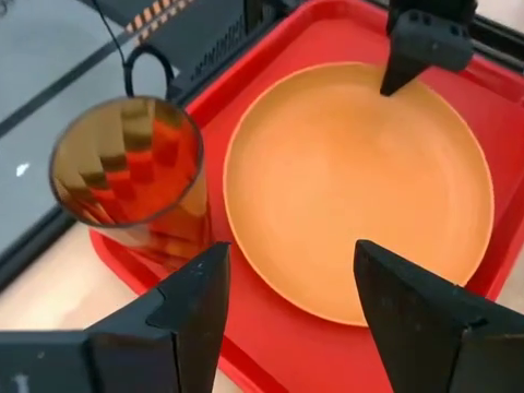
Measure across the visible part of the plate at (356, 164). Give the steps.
True span ~ 24.7 cm
Opposite edges: (236, 238), (475, 139)
Apparent span = sqrt((475 - 236)**2 + (238 - 139)**2) = 259 px
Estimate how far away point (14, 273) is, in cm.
33.0
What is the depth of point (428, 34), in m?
0.240
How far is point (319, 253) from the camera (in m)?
0.333
